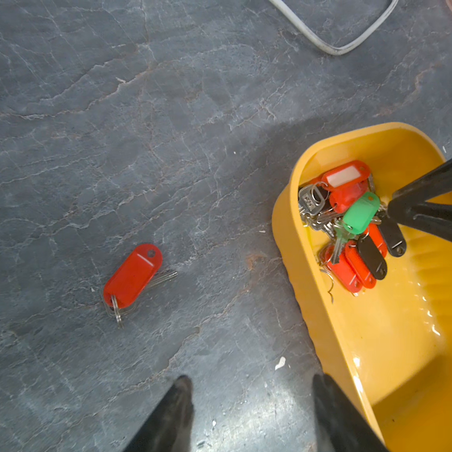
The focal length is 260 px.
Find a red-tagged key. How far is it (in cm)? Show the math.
Location: (366, 276)
Endpoints: (347, 243), (371, 288)
Size in the image = √((371 - 347)² + (288 - 243)²) = 51 px
True size ≈ 4.7 cm
Distance from the camera = focal length · true size / size in the image = 260 · 4.7 / 51 = 24.0 cm
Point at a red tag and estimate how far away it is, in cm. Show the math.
Location: (141, 265)
Endpoints: (120, 266), (145, 286)
Size in the image = √((145 - 120)² + (286 - 266)²) = 32 px
True size ≈ 2.2 cm
Distance from the camera = focal length · true size / size in the image = 260 · 2.2 / 32 = 17.9 cm
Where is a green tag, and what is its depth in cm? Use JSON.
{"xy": [358, 217], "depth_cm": 24.7}
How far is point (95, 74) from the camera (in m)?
0.21
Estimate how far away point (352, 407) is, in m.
0.08
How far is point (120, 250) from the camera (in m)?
0.20
